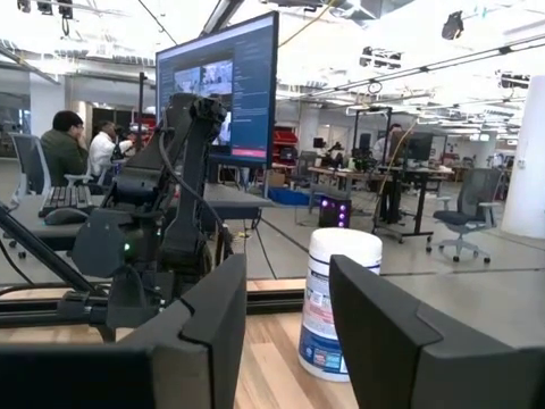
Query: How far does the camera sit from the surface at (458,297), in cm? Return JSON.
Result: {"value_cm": 337.0}
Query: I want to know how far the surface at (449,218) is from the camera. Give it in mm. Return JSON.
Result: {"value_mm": 4564}
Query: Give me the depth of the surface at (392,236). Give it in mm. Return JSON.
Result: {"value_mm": 5188}
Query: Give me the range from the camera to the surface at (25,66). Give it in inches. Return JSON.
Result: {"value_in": 187.9}
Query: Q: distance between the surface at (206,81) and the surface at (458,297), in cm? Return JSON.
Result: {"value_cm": 310.6}
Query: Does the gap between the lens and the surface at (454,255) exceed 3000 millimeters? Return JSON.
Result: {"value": true}
